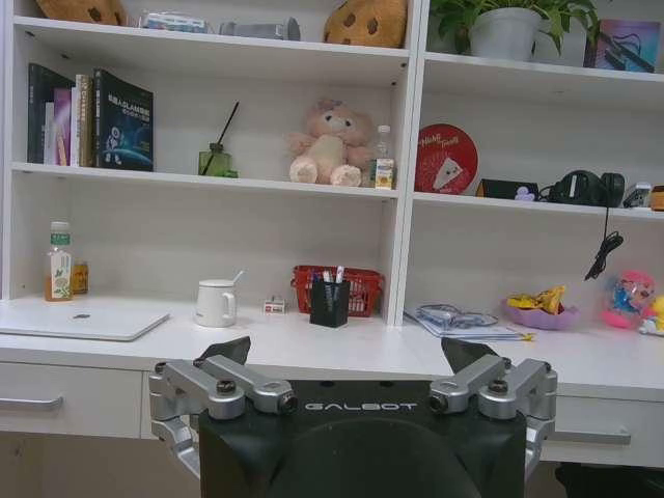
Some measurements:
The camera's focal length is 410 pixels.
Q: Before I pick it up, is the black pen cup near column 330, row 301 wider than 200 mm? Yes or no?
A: no
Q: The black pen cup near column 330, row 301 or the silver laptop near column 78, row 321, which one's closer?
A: the silver laptop
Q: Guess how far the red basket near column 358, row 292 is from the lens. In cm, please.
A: roughly 110.4 cm
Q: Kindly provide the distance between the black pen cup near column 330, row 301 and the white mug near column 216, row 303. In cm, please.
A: roughly 26.7 cm
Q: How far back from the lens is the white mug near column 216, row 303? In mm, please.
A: roughly 904 mm
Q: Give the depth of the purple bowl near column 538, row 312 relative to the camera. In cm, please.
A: roughly 109.2 cm
